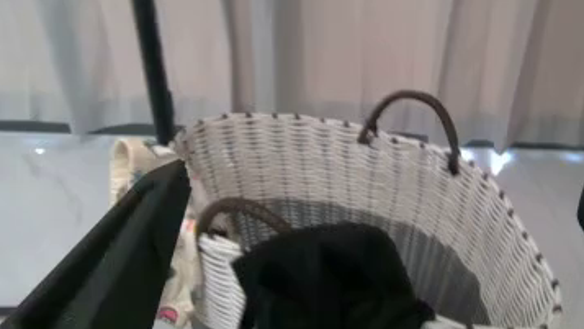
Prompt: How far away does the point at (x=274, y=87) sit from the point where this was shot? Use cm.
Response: It's roughly 143.6 cm from the lens.

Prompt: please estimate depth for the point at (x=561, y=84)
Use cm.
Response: It's roughly 147.3 cm from the lens.

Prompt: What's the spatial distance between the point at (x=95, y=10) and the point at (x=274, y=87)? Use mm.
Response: roughly 520 mm

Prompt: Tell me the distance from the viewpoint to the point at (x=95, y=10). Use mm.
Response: Somewhere near 1486 mm.

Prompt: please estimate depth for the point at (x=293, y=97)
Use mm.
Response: That's 1507 mm.

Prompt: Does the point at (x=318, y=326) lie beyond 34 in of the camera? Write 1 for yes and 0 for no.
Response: 0

